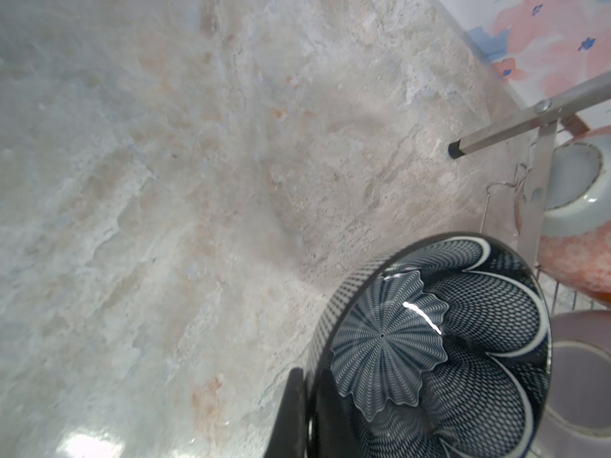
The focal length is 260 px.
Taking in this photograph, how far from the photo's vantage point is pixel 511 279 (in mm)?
108

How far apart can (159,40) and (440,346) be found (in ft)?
0.801

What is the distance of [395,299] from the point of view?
0.450ft

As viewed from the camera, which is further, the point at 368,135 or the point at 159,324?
the point at 368,135

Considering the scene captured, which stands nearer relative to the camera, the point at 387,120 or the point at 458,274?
the point at 458,274

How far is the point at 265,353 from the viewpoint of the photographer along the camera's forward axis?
0.182 meters

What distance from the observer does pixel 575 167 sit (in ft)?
0.539

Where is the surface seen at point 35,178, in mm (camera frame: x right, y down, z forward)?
(-145, -26, 145)

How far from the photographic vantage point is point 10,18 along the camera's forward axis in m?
0.146

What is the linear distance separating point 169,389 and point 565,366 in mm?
252

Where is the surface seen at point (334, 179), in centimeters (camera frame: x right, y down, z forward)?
(2.4, -3.8, 21.1)

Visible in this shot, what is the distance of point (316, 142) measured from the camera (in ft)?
0.678

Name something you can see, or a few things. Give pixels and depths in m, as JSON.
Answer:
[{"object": "dark blue flower-patterned bowl", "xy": [430, 349], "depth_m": 0.139}]

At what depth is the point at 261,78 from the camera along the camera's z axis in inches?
7.63

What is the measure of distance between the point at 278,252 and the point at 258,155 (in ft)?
0.220

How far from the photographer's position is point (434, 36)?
26.3 cm

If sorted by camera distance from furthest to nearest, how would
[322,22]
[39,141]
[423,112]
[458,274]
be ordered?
[423,112] → [322,22] → [39,141] → [458,274]

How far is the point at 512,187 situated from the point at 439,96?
14.2cm
